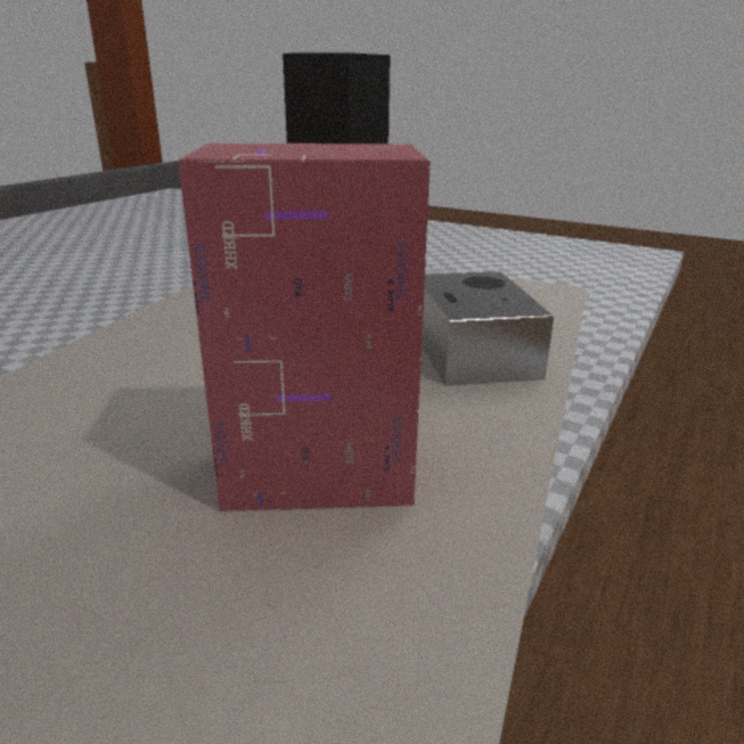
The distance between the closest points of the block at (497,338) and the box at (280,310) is 92 mm.
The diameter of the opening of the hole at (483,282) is 38 mm.
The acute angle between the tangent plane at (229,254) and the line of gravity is 0 degrees.
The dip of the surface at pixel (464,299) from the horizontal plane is 1 degree.
